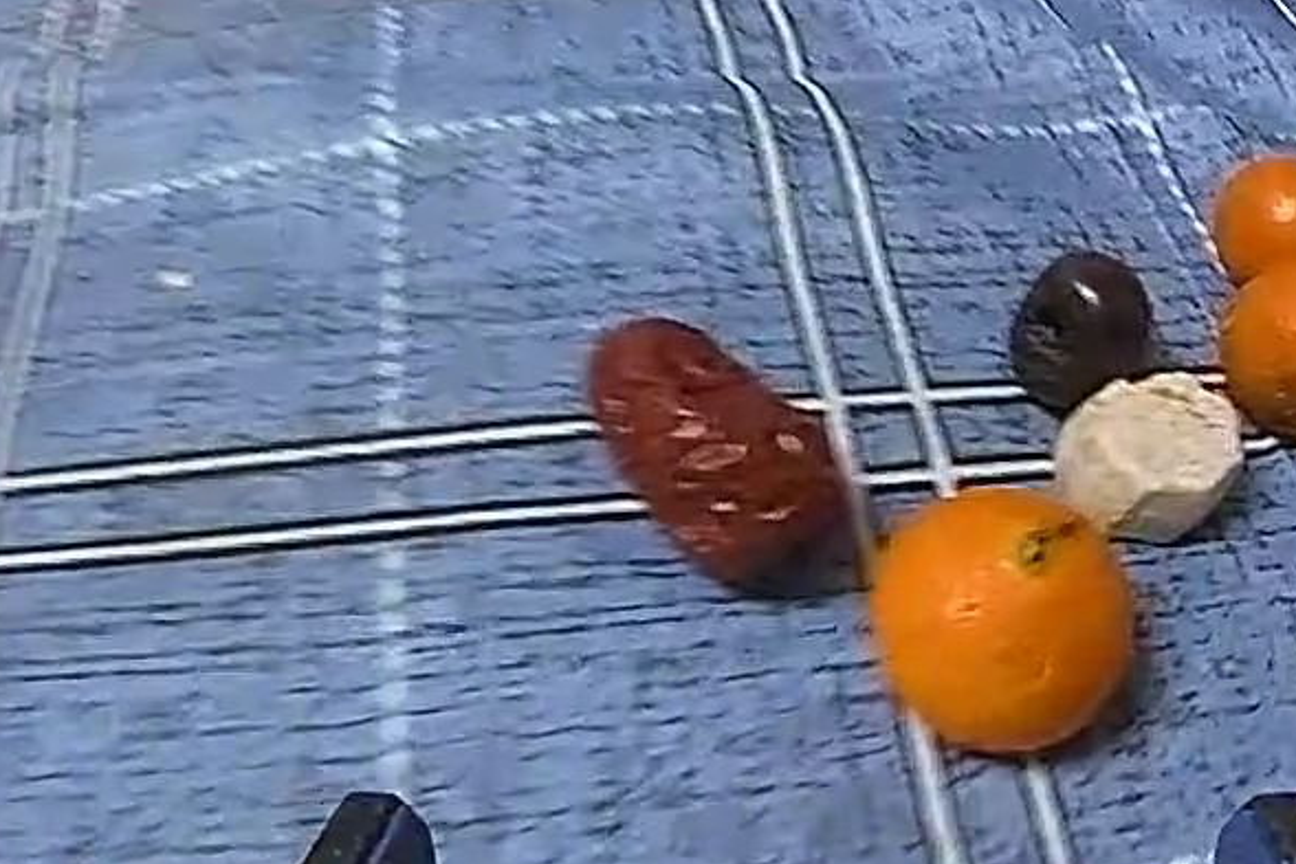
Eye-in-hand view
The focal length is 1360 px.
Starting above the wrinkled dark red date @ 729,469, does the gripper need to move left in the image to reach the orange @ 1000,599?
no

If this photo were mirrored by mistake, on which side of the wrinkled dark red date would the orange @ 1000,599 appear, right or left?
left

